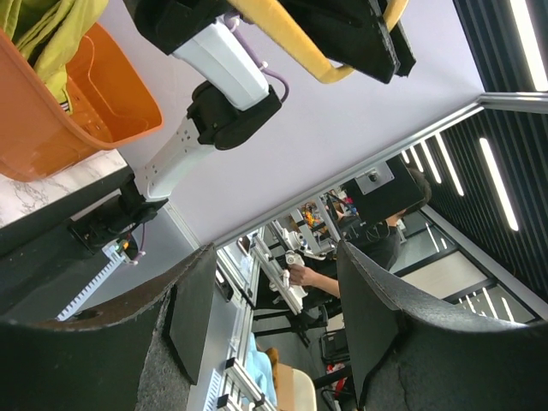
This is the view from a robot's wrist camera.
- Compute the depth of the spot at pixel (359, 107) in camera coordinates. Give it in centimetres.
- Approx. 91.5 cm.
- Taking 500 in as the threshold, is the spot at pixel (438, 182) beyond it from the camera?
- Nope.
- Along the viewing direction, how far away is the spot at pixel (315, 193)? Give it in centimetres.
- Approx. 97.8 cm.
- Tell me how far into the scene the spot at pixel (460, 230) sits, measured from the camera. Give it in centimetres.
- Approx. 555.2 cm.
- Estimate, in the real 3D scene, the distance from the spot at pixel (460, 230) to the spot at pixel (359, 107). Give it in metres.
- Approx. 5.458 m.
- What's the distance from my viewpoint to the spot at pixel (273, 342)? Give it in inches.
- Approx. 125.5 in.
